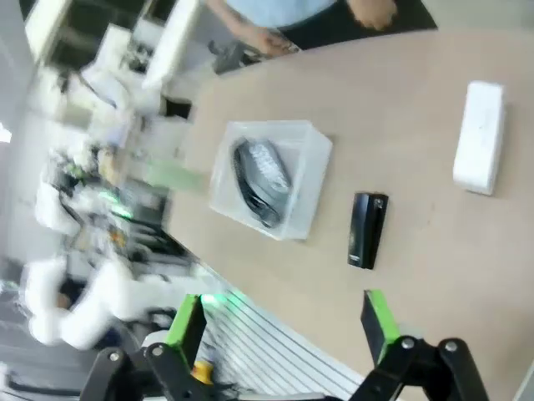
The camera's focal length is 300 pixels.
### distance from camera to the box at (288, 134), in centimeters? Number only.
58.9

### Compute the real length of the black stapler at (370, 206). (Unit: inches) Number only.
4.4

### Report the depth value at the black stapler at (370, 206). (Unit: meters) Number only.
0.427

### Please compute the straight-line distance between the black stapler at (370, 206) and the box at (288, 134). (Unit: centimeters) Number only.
24.3

